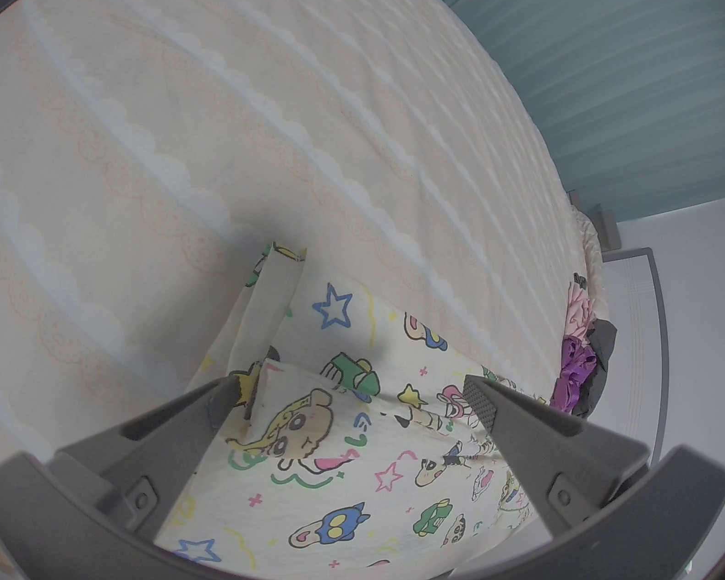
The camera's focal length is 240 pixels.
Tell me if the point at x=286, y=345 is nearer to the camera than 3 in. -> no
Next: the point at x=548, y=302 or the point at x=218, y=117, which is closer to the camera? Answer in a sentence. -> It looks like the point at x=218, y=117 is nearer.
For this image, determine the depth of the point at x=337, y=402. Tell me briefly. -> Looks like 4.4 in.
